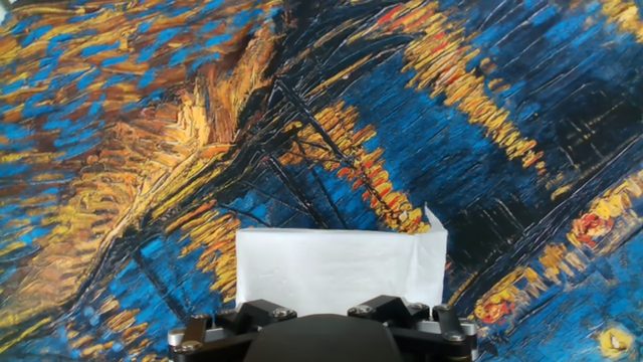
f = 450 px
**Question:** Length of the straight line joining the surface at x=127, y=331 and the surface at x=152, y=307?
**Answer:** 3.1 centimeters

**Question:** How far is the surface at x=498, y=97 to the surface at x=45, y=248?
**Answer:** 41.9 centimeters

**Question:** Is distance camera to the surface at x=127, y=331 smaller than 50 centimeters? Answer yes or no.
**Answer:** Yes

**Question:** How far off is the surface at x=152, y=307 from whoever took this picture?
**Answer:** 39.9 centimeters

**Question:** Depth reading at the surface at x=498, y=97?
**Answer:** 39.1 centimeters

